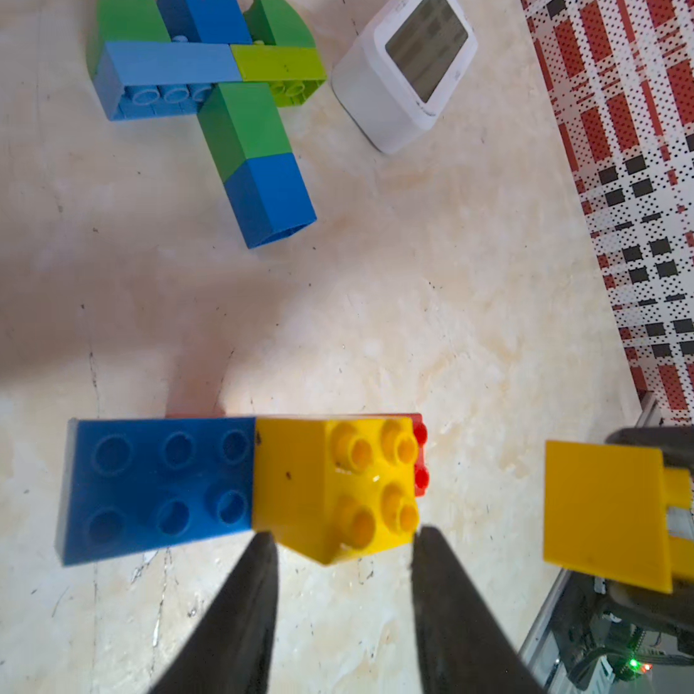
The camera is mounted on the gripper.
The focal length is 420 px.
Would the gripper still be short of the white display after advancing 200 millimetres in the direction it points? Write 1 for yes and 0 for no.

1

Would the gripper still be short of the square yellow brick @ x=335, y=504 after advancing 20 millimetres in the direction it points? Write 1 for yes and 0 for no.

0

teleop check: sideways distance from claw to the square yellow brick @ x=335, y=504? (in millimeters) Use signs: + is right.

-2

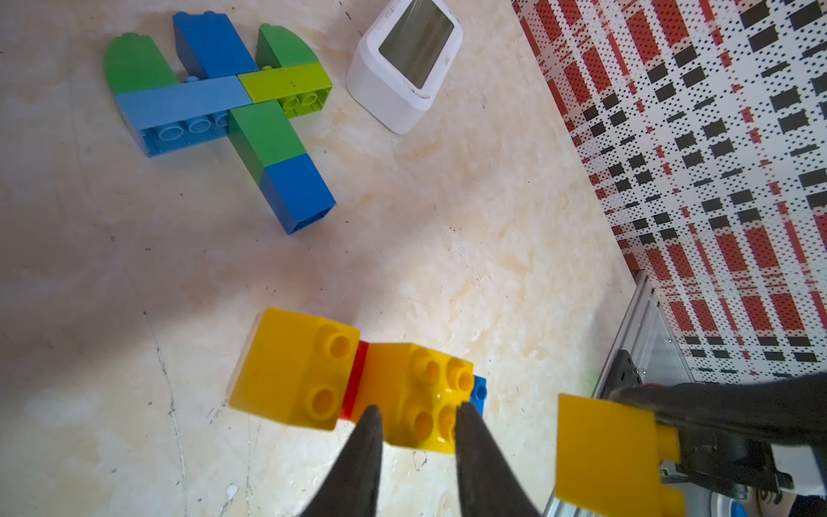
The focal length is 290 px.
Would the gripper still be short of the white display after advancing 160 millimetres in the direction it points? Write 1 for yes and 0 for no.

1

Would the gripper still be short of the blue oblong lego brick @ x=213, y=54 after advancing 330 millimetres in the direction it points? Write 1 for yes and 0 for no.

0

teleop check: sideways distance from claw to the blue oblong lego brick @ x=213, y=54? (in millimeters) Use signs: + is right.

-129

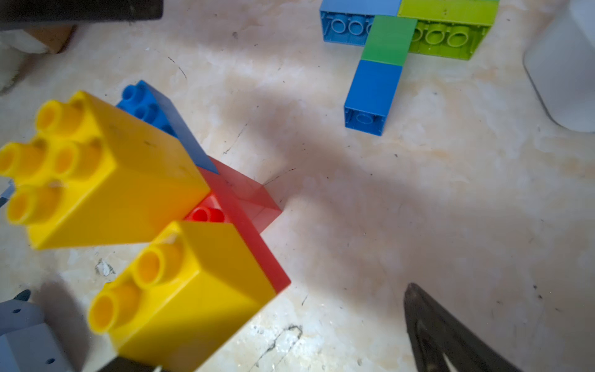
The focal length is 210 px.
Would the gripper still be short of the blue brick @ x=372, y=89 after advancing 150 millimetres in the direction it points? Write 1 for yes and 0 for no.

0

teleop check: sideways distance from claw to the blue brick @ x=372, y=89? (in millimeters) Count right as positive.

52

